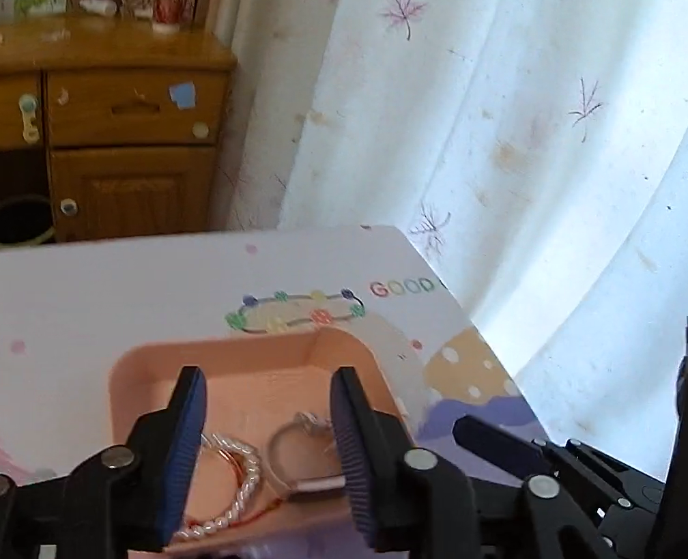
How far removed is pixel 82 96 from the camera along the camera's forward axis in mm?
567

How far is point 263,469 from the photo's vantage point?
0.811ft

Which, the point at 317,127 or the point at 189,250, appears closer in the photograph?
the point at 189,250

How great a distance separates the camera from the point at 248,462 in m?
0.243

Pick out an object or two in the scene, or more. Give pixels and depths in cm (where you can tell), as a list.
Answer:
- waste bin [17, 220]: 86.8 cm
- white curtain [571, 83]: 30.2 cm
- pink tray [237, 357]: 27.8 cm
- silver bangle [299, 453]
- pearl bracelet [239, 503]

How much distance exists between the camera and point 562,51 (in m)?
0.290

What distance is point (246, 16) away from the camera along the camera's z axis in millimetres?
654

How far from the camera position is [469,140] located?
395 millimetres

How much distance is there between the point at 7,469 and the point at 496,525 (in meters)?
0.268

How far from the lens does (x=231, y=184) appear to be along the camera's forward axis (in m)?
0.797

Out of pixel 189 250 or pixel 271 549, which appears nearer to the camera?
pixel 271 549

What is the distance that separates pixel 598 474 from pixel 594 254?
201mm

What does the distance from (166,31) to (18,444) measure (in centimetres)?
85.4

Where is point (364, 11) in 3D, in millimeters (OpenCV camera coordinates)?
(35, -287, 390)

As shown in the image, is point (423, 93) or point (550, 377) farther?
point (423, 93)

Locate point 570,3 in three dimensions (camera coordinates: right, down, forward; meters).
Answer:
(0.206, -0.226, 0.261)

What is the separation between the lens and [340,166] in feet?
1.661

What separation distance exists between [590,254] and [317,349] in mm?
242
